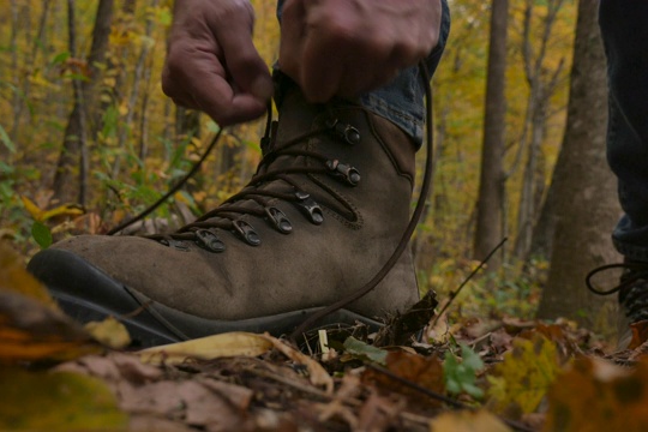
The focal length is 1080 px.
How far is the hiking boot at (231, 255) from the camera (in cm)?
79.6
